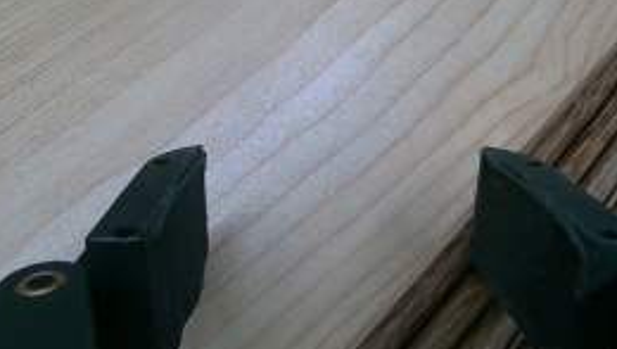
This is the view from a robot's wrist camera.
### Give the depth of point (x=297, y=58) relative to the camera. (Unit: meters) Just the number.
0.132

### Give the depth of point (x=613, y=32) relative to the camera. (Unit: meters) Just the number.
0.142

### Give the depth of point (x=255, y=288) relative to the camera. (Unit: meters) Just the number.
0.108

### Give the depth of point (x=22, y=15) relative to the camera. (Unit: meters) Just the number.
0.132

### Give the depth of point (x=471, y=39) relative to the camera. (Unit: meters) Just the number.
0.138

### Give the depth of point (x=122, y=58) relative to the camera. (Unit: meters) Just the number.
0.129

